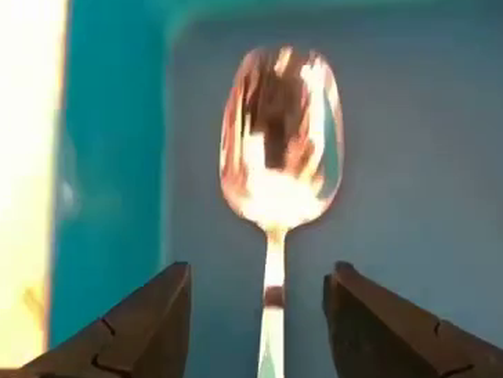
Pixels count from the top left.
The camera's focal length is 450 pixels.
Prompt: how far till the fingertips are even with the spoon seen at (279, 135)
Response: Roughly 4.7 centimetres.

